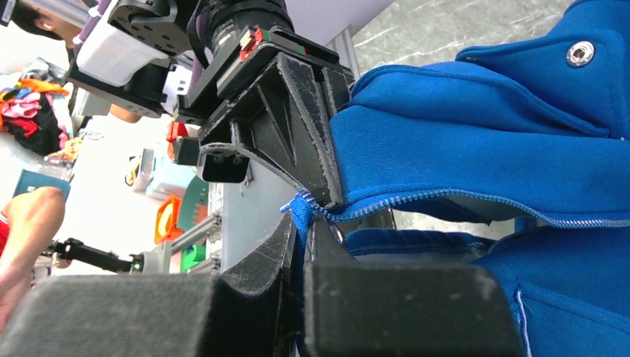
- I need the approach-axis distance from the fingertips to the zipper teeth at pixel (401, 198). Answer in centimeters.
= 0.6
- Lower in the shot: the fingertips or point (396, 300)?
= Point (396, 300)
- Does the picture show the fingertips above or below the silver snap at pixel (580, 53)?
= Below
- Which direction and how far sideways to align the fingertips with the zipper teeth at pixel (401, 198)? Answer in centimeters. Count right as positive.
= 4.3
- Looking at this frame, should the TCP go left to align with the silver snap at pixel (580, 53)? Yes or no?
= No
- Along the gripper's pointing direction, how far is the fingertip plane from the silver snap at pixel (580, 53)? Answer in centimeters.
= 10.2
